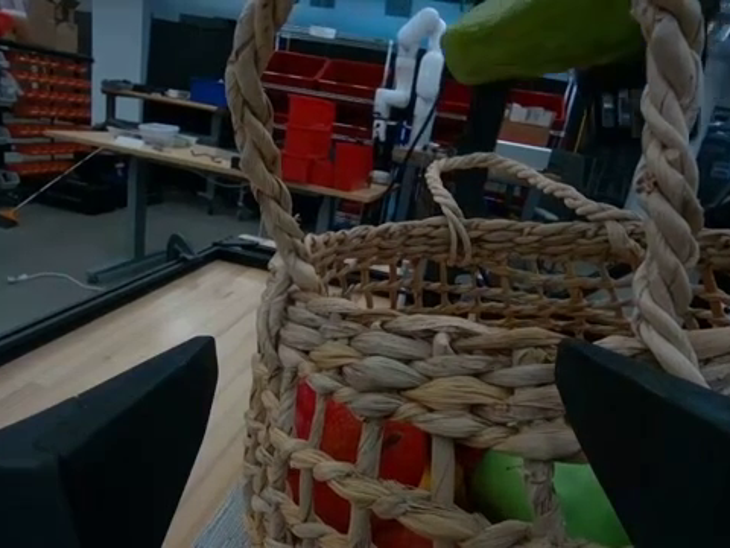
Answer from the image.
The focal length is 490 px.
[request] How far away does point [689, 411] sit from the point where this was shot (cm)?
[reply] 7.3
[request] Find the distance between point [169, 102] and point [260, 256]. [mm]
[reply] 3759
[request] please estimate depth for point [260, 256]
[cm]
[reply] 80.7
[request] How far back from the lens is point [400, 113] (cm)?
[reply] 222.9
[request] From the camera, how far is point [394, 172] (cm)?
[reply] 236.0
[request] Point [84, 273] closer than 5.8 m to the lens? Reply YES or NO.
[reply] YES
